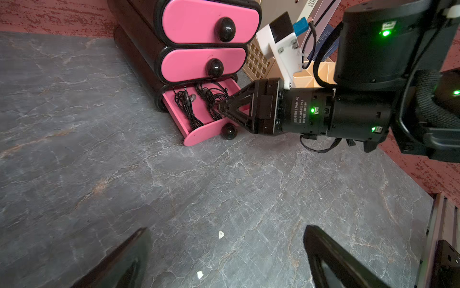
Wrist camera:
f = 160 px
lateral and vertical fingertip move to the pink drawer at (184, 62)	Left by 0.068 m / up by 0.078 m
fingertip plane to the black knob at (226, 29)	0.213 m
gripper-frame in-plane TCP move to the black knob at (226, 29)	Left by 0.003 m / up by 0.119 m
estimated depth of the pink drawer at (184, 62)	0.251 m
